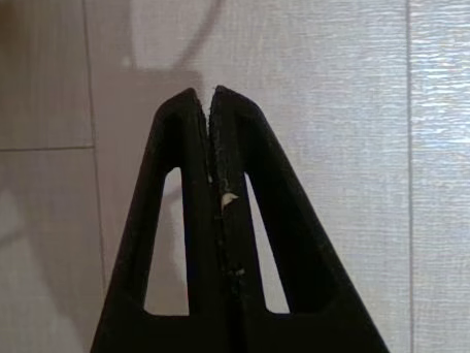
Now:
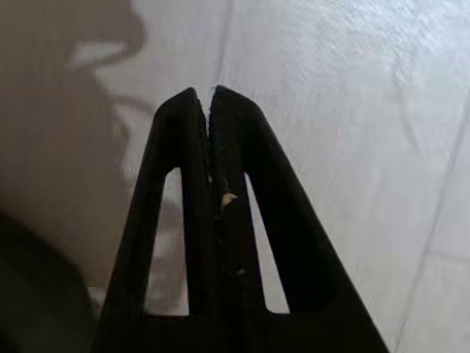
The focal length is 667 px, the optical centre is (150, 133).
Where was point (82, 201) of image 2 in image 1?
out of view
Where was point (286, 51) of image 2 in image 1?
out of view
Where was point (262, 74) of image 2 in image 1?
out of view
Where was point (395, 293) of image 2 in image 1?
out of view
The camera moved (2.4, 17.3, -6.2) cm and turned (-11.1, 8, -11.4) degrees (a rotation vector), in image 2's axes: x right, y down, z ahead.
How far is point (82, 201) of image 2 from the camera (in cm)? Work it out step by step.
Match in image 1: out of view, so can't triangulate
Depth ≈ 60.1 cm
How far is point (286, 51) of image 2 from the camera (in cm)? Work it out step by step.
Match in image 1: out of view, so can't triangulate
Depth ≈ 54.0 cm
